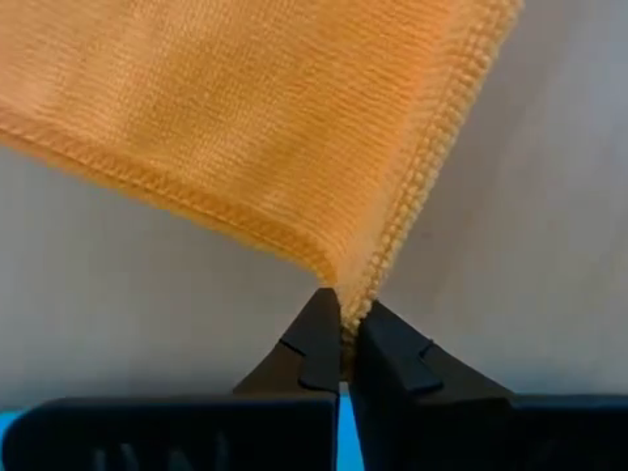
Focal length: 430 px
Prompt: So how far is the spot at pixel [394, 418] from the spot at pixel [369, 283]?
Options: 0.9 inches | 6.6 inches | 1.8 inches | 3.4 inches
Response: 1.8 inches

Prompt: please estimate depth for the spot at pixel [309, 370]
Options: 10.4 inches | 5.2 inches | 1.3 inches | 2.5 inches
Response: 2.5 inches

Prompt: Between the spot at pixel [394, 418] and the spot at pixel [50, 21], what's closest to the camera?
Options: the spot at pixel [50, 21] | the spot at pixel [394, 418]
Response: the spot at pixel [394, 418]

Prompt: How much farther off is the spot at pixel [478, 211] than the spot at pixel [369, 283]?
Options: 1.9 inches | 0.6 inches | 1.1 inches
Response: 1.1 inches

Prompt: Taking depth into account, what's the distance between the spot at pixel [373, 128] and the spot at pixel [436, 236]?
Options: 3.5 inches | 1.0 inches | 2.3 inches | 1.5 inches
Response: 1.5 inches

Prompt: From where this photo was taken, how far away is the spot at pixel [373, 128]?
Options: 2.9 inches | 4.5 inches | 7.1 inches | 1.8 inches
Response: 4.5 inches

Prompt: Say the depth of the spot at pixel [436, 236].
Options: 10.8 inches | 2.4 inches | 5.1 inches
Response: 5.1 inches

